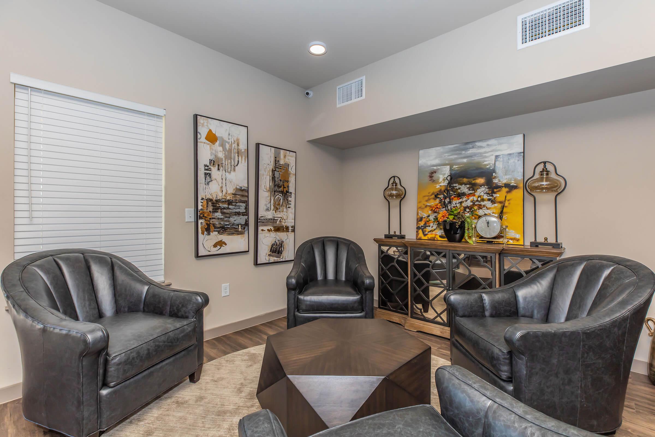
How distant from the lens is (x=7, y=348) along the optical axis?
77.0 inches

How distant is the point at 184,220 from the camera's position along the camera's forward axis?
9.12ft

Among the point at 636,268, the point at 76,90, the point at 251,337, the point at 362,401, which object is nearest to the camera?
the point at 362,401

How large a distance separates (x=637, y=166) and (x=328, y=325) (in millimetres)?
2664

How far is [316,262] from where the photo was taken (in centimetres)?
333

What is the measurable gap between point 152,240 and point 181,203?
41cm

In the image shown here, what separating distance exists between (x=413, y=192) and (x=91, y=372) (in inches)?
128

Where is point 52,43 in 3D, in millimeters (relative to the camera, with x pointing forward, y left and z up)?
(2115, 1912, 1217)

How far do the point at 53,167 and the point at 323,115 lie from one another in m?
2.60

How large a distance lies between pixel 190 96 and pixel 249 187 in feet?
3.32

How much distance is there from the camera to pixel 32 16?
2035mm

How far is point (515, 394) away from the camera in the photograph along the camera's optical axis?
1.50 meters

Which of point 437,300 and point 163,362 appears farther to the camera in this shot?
point 437,300

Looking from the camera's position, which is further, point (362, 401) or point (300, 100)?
point (300, 100)

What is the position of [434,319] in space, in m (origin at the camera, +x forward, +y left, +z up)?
(2.99, -1.05, -0.99)

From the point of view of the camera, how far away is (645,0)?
179 centimetres

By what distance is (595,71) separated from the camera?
1.99 m

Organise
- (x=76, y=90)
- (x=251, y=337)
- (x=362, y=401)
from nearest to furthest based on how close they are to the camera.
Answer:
(x=362, y=401), (x=76, y=90), (x=251, y=337)

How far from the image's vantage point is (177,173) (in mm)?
2727

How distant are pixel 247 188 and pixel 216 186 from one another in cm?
36

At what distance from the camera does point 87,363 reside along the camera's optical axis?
4.69 feet

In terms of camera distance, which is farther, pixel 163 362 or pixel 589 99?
pixel 589 99

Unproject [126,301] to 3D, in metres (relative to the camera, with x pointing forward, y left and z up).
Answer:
(2.12, 1.41, -0.58)
